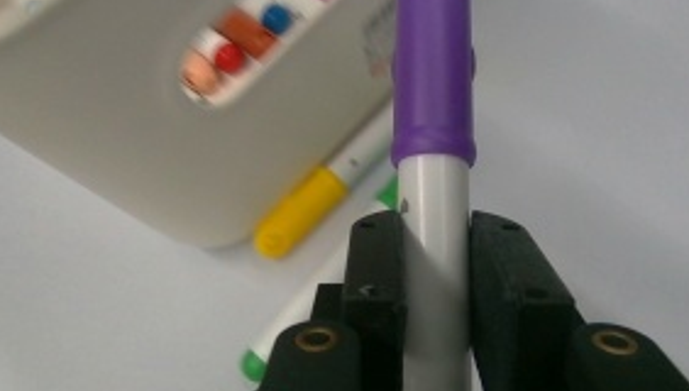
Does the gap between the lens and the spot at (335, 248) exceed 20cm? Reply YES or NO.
YES
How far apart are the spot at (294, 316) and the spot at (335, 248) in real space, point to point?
approximately 3.9cm
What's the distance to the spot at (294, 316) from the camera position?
approximately 21.4cm
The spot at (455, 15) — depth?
approximately 11.2cm
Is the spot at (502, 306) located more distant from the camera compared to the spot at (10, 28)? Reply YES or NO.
NO
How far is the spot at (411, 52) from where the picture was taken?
approximately 11.2cm
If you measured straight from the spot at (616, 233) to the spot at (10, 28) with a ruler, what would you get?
approximately 21.3cm
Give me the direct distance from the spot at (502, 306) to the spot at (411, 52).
approximately 5.9cm
